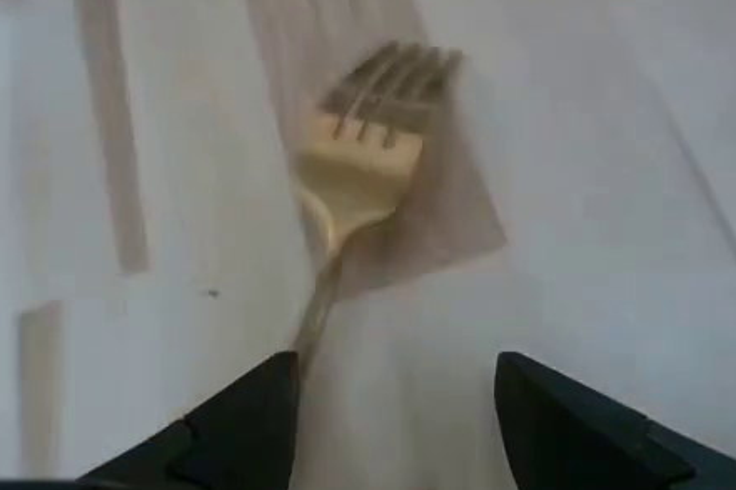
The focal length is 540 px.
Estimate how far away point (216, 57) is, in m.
0.163
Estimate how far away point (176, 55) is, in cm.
16.7
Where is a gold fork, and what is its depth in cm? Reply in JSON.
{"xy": [373, 120], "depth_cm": 12.9}
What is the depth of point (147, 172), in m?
0.156
